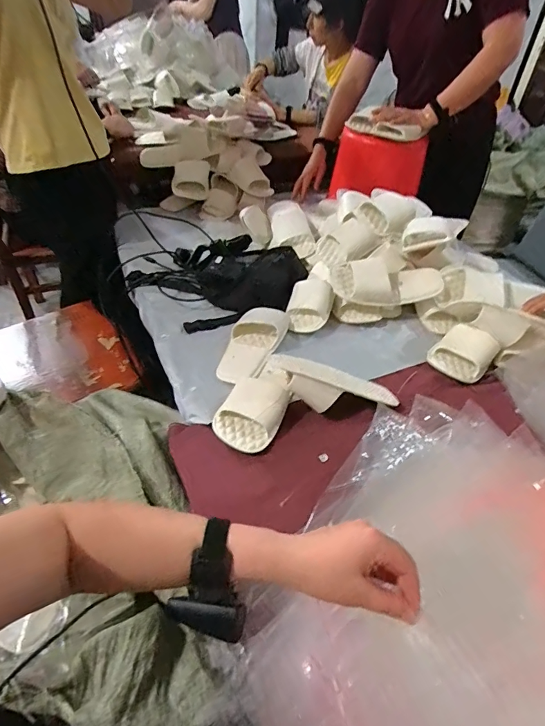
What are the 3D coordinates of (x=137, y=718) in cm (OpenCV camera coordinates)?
(-15.3, 40.5, 46.9)

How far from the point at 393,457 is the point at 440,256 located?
0.591 meters

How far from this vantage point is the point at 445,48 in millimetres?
1196

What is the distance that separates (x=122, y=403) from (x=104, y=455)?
28.5 centimetres

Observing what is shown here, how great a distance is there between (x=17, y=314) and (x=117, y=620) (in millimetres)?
1870

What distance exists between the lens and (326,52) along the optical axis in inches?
74.88

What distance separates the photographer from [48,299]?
2055 millimetres

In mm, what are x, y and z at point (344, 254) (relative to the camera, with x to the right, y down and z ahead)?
(169, -255, 968)

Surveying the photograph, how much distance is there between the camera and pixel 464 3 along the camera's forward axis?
1.123 meters

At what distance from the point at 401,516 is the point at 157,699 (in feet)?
1.235

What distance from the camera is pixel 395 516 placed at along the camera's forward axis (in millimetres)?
544

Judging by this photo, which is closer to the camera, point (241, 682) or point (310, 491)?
point (241, 682)

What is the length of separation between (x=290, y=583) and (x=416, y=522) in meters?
0.252

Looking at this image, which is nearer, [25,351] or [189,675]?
[189,675]

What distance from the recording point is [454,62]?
1.197 m

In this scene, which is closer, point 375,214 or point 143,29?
point 375,214

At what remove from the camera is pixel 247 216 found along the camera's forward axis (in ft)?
3.565

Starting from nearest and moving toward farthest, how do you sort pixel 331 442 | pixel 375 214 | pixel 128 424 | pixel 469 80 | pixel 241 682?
pixel 241 682 → pixel 331 442 → pixel 128 424 → pixel 375 214 → pixel 469 80

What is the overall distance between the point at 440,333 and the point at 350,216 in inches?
14.74

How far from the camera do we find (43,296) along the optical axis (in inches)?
80.21

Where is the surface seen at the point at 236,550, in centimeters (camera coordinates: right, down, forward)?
(-3.2, 16.8, 37.1)

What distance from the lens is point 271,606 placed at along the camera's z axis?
46.7 cm

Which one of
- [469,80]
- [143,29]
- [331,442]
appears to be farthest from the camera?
[143,29]
